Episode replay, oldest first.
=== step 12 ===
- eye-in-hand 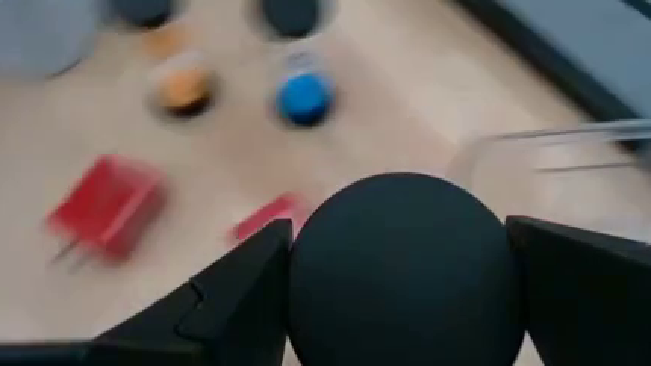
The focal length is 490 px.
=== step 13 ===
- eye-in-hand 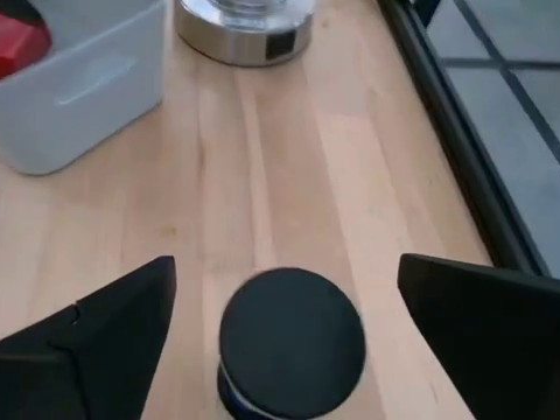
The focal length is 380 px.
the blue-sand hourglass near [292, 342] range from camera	0.119 m.
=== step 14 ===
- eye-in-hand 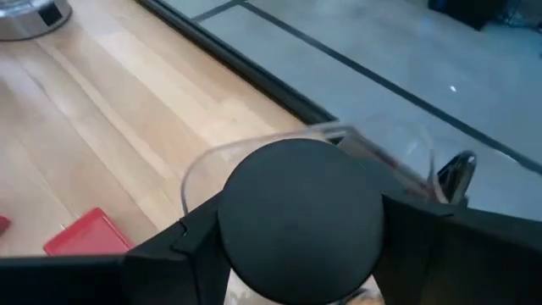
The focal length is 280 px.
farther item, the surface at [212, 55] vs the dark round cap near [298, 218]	The surface at [212, 55].
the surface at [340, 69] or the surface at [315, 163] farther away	The surface at [340, 69].
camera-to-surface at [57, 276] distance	0.035 m.
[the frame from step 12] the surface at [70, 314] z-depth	0.304 m.
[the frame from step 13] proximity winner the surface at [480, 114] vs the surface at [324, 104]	The surface at [324, 104].
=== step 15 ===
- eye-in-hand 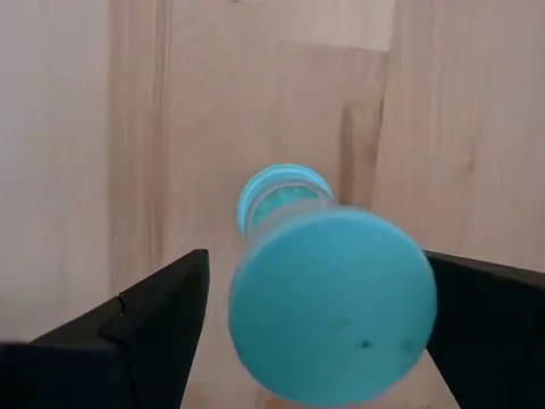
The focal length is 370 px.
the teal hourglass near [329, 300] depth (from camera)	0.068 m.
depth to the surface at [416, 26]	0.157 m.
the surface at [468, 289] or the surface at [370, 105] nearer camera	The surface at [468, 289].
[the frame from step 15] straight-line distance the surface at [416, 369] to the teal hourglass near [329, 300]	0.153 m.
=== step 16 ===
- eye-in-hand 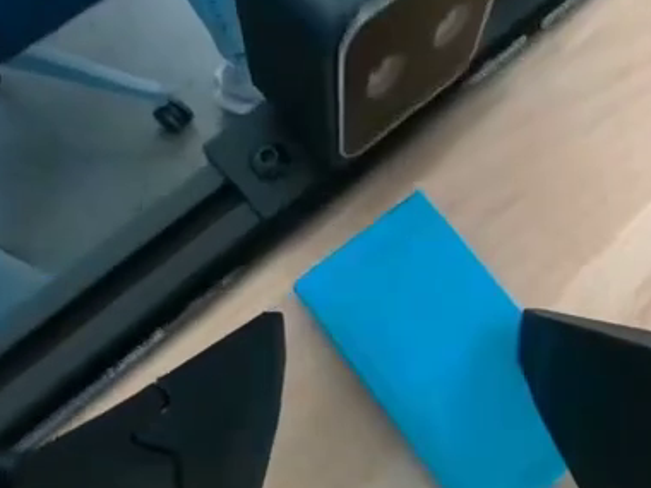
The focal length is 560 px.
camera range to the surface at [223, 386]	0.075 m.
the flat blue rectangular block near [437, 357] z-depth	0.124 m.
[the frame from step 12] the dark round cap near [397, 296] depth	0.090 m.
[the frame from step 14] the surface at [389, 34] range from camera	1.971 m.
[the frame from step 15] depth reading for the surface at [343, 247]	0.066 m.
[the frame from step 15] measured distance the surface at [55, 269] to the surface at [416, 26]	0.194 m.
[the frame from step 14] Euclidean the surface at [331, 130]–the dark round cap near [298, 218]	0.135 m.
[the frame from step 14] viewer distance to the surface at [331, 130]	0.202 m.
